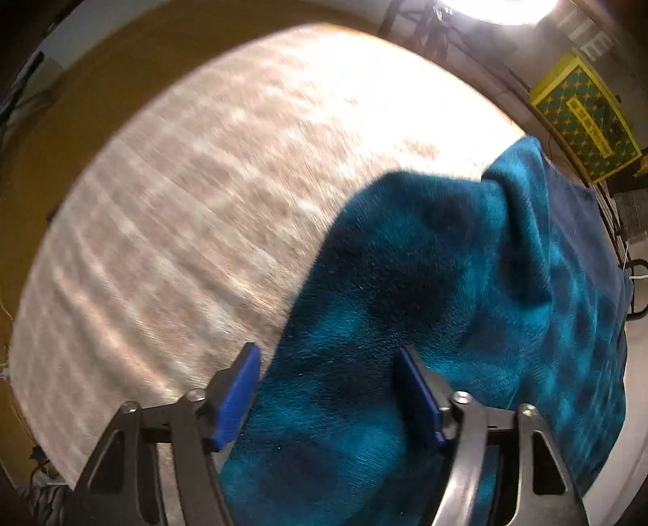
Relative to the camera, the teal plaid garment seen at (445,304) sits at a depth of 10.8 cm.
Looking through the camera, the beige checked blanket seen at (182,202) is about 14.0 cm away.
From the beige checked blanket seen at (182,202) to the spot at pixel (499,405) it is 22.3 cm.
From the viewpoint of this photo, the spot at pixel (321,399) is 10.3 cm away.
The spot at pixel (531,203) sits 10.8 cm from the camera.
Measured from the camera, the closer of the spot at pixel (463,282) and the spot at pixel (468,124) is the spot at pixel (463,282).
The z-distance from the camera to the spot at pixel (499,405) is 9.3 cm.
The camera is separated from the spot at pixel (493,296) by 11.0 cm.
